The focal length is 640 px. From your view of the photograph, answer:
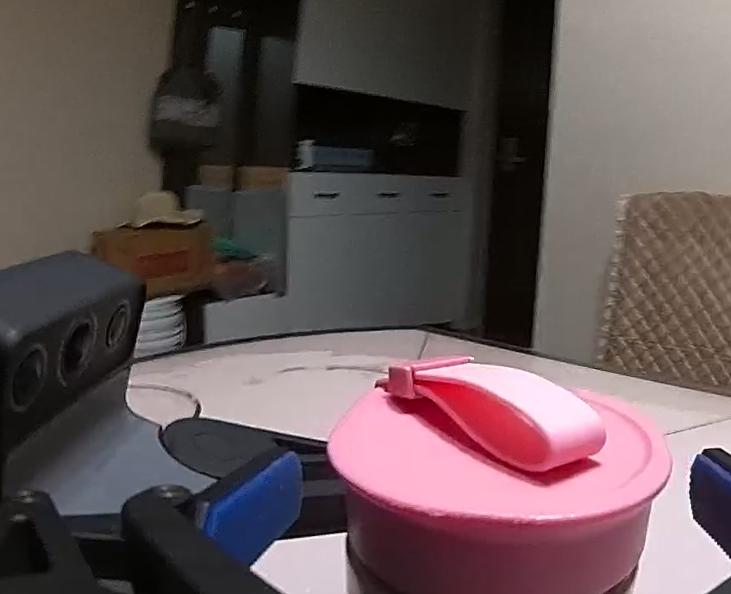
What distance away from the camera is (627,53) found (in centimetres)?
132.3

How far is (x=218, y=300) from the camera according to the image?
2.354 meters

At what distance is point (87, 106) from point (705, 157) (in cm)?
202.6

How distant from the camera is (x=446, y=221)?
320.6cm

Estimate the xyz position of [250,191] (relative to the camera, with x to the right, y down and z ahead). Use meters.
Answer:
(-0.480, -0.426, 2.596)

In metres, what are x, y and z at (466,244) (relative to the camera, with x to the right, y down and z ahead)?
(0.529, -0.277, 3.352)

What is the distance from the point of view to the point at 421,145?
126.54 inches

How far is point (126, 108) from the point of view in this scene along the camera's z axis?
7.404ft

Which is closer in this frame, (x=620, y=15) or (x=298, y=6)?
(x=620, y=15)

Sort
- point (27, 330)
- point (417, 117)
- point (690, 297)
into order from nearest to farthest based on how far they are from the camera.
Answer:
1. point (27, 330)
2. point (690, 297)
3. point (417, 117)

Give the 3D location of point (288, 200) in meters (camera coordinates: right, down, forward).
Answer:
(-0.305, -0.371, 2.476)

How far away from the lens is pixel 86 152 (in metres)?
2.171

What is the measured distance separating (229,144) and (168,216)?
0.502 m

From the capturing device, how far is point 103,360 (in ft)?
0.624

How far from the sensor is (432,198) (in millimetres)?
3111

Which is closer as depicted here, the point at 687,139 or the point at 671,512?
the point at 671,512

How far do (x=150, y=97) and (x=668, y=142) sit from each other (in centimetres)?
189.0

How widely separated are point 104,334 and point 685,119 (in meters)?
1.372

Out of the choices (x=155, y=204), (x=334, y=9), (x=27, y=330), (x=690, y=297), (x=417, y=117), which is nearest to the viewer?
(x=27, y=330)

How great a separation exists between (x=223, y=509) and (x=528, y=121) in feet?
10.634

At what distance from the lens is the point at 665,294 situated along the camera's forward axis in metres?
1.181

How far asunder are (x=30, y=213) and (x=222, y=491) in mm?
2293

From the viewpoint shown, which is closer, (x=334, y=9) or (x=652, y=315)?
(x=652, y=315)
